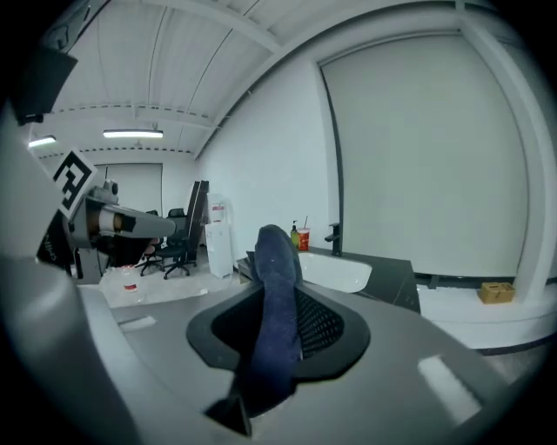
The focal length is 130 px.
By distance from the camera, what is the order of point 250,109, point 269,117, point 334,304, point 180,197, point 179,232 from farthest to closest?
point 180,197
point 179,232
point 250,109
point 269,117
point 334,304

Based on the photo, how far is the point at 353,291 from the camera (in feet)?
1.326

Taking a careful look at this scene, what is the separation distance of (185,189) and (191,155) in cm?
107.0

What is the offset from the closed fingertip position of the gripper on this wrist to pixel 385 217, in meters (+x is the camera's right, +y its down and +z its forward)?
(0.719, -0.059, 0.641)

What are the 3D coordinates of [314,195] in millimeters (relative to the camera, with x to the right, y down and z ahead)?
(247, -173, 936)

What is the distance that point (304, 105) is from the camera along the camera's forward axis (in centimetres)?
88.2

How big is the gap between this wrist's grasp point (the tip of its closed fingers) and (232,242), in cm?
197.7

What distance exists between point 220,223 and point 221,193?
1.853ft

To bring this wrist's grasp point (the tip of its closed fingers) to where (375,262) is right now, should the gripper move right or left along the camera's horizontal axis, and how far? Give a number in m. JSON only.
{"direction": "right", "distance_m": 0.478}

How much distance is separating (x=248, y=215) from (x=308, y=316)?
1.522 meters

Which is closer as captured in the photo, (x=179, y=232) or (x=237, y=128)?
(x=237, y=128)

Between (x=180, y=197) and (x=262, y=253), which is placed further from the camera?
(x=180, y=197)

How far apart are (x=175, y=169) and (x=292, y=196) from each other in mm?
3773

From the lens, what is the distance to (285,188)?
111.3 centimetres

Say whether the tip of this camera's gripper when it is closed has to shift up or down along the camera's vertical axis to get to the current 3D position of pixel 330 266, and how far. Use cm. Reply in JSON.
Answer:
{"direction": "down", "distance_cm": 19.1}

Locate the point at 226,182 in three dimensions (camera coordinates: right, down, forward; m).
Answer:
(-0.835, -0.561, 1.877)

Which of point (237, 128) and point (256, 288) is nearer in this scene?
point (256, 288)

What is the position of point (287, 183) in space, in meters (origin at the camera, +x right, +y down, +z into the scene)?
(0.056, -0.299, 1.096)

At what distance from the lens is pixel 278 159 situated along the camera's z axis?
1139 mm

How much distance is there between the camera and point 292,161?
1033 millimetres

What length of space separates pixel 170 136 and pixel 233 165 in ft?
7.178

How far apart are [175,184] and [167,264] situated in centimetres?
225.7

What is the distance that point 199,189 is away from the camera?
241.1cm

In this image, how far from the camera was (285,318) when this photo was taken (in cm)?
8.6

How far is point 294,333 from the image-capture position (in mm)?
83

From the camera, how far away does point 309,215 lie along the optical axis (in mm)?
980

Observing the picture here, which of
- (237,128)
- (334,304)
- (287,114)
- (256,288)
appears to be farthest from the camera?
(237,128)
